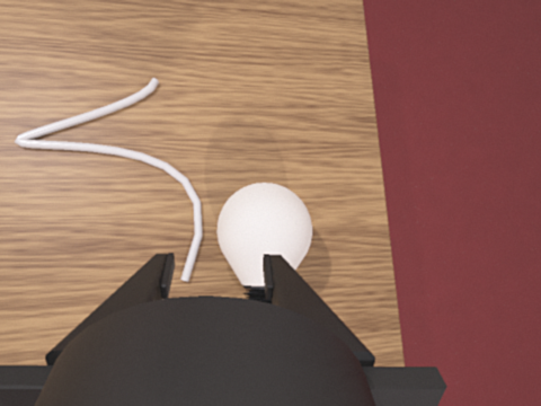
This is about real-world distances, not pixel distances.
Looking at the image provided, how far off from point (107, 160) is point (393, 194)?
49.00 inches

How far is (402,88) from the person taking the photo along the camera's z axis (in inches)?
57.28

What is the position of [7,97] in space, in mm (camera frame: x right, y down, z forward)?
(-175, -70, 232)

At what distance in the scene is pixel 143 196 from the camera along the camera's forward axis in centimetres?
24.6

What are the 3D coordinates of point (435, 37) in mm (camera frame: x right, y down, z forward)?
(653, -659, 1543)

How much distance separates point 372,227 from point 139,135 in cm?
18.6

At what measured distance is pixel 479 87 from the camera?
61.38 inches

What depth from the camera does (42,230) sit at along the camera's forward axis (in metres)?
0.22

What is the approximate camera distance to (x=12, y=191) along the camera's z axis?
0.22 meters

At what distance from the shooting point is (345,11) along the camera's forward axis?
32.0 centimetres

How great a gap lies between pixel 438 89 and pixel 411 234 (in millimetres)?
589

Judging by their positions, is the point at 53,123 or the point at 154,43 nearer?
the point at 53,123

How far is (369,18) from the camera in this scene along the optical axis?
147.0cm

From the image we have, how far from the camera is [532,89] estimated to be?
1635 millimetres

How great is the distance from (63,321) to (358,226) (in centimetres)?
21.4

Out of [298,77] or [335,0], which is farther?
[335,0]

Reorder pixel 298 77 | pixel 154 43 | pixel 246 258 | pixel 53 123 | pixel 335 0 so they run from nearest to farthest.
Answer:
pixel 246 258 < pixel 53 123 < pixel 154 43 < pixel 298 77 < pixel 335 0
